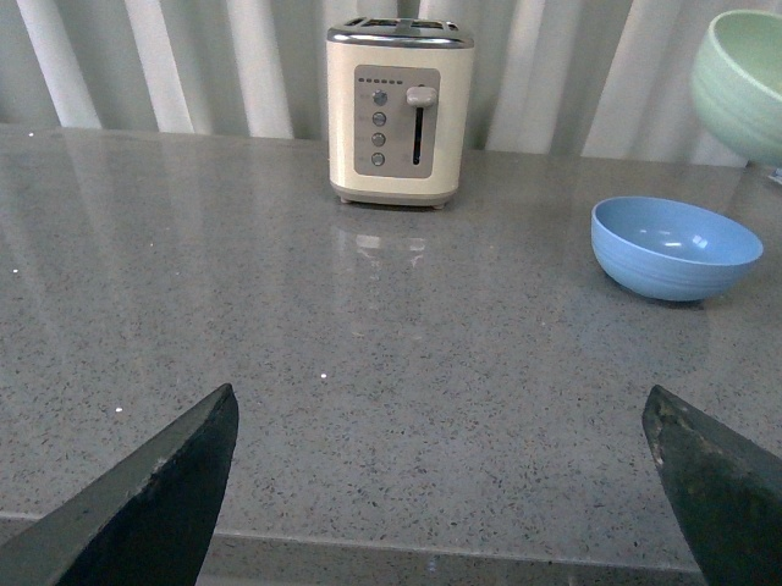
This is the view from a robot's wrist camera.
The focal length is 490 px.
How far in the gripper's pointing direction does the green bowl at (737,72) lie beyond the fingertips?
24 centimeters

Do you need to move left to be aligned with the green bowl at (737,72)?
no

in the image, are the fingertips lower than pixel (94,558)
no

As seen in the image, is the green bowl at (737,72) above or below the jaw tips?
above

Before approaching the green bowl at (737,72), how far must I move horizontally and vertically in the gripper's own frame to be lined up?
20 centimeters right; 4 centimeters up

